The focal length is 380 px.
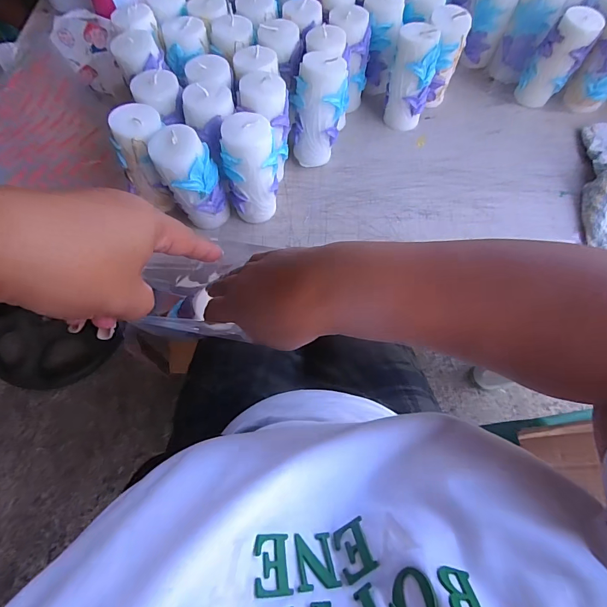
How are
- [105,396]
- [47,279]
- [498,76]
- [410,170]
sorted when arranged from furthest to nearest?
[105,396] → [498,76] → [410,170] → [47,279]

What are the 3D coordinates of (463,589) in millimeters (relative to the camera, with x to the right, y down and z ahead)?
(63, 112, 149)

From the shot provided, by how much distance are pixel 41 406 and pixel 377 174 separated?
3.679 feet

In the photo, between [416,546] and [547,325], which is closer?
[416,546]

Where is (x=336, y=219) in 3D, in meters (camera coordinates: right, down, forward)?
(0.039, -0.098, 0.435)

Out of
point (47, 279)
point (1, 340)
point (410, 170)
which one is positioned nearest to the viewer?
point (47, 279)

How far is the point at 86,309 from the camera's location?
0.171 m

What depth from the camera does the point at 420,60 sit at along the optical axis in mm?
421

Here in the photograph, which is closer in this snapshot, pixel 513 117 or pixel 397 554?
pixel 397 554

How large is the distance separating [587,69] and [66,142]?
2.200ft

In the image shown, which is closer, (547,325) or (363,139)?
(547,325)

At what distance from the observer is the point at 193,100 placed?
35.7cm

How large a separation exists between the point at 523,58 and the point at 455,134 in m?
0.153

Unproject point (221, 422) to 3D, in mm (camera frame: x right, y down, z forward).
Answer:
(-91, 131, 423)

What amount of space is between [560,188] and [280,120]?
34.7 centimetres

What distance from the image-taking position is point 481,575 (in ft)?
0.510

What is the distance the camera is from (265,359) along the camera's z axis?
1.657 feet

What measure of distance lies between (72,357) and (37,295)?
1.148 m

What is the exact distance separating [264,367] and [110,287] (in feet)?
1.116

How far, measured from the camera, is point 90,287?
16.4 centimetres

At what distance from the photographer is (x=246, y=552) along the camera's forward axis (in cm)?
16.2

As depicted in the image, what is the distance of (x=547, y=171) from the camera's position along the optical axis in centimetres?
46.2

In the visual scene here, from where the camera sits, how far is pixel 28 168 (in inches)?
18.17
